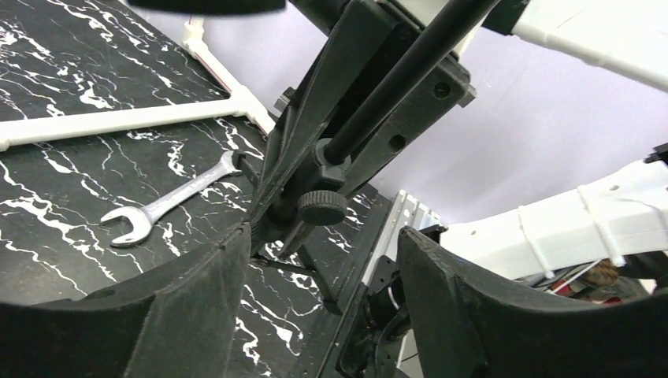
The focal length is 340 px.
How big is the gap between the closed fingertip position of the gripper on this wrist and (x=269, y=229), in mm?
40

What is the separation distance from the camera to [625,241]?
0.263m

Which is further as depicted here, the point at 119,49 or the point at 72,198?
the point at 119,49

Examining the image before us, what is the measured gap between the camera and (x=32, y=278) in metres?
0.299

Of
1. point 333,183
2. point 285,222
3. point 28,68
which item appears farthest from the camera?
point 28,68

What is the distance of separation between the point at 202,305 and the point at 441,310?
0.065 meters

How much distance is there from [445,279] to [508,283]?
1.6 centimetres

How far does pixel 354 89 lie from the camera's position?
0.173m

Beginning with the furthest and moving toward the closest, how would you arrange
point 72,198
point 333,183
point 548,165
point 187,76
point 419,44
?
point 187,76, point 548,165, point 72,198, point 333,183, point 419,44

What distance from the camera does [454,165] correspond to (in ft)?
2.013

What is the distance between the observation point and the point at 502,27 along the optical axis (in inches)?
8.47

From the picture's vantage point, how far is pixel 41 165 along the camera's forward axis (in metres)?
0.367

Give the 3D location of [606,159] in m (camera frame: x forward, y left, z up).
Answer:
(0.514, -0.426, 0.050)

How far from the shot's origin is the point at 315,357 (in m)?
0.381

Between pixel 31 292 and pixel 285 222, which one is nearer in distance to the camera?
pixel 285 222

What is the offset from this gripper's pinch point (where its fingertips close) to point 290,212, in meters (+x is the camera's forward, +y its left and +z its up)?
(0.017, 0.016, 0.008)

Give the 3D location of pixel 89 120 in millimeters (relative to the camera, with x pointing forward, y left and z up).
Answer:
(406, 288, 86)

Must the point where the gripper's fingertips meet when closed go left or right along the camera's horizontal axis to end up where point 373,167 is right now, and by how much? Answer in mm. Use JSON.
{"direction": "right", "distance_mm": 25}

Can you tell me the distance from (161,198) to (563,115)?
573 mm

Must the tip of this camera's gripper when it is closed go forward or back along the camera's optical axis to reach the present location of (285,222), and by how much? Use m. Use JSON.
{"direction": "forward", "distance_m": 0.021}

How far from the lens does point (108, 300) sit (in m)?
0.068

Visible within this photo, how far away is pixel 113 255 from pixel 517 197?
1.995 ft

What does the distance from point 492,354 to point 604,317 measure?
0.027m

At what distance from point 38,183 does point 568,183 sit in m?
0.724

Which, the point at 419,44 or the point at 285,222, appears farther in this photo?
the point at 285,222

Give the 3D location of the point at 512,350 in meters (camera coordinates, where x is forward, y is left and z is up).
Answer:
(0.057, -0.031, -0.027)

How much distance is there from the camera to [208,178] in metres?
0.463
